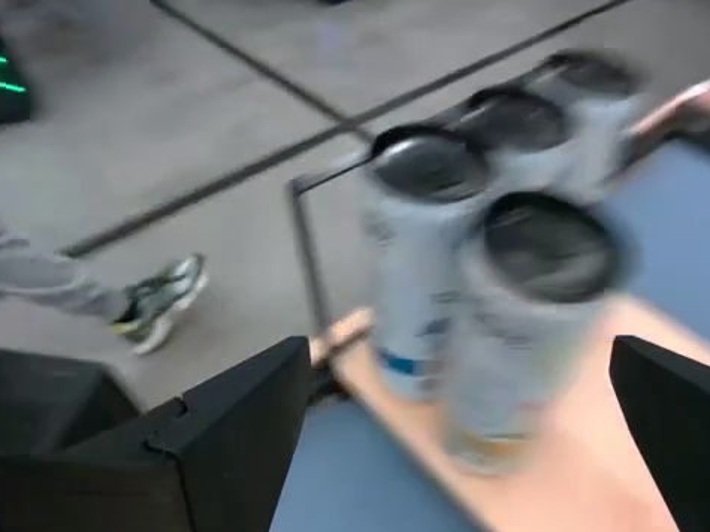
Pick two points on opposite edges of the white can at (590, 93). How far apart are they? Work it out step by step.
True size ≈ 7.1 cm
Edge pixels: (573, 51), (620, 164)
Size in pixels = √((620 − 573)² + (164 − 51)²) = 122 px
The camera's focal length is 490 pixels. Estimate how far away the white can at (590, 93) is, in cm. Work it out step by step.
Depth = focal length × true size ÷ size in pixels = 490 × 7.1 ÷ 122 = 28.5 cm
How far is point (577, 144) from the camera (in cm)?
25.6
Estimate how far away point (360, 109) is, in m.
2.035
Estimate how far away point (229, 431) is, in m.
0.070
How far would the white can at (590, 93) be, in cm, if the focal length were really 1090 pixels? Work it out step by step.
Depth = focal length × true size ÷ size in pixels = 1090 × 7.1 ÷ 122 = 63.4 cm
